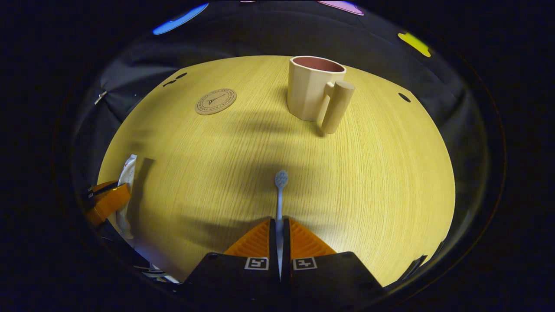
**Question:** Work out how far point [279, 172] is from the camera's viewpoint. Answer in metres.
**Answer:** 0.168 m

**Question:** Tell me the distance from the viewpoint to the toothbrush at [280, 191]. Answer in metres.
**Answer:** 0.155 m

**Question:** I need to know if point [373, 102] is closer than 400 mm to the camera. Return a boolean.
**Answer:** true

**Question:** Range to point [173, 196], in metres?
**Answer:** 0.154 m

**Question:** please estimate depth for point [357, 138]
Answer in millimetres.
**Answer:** 192 mm

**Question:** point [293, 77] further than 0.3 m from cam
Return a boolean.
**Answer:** false

